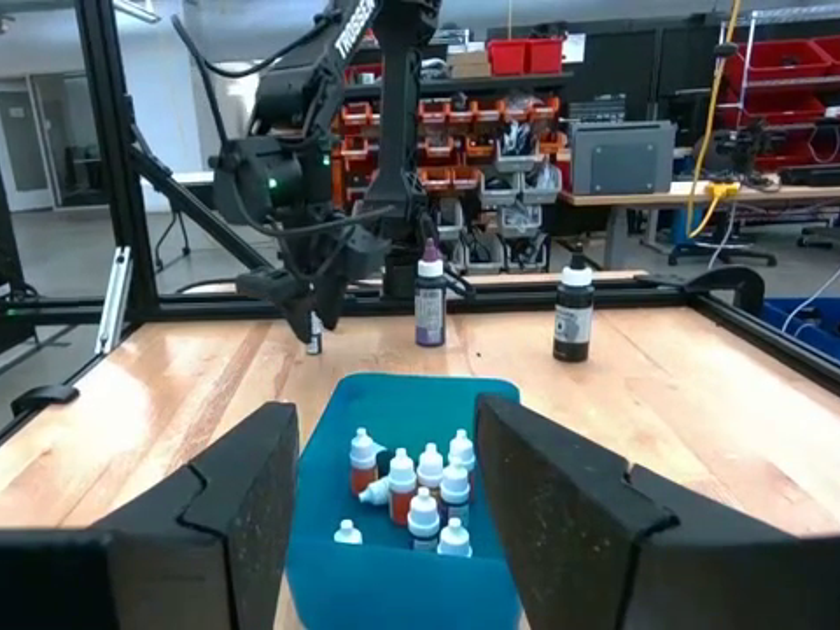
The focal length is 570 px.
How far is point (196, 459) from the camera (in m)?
0.073
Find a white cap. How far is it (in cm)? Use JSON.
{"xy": [454, 536], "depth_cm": 32.7}
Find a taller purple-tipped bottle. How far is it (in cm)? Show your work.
Position in the image: (429, 268)
Opposite edges: (431, 238), (431, 345)
Span in the image = 345 - 238 = 107 px
Actual span ≈ 12.6 cm
Depth = focal length · actual span / span in the image = 570 · 12.6 / 107 = 67.1 cm
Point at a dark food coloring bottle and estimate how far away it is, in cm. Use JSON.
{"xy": [573, 291], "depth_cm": 58.3}
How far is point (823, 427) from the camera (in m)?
0.455
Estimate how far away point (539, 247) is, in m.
2.745
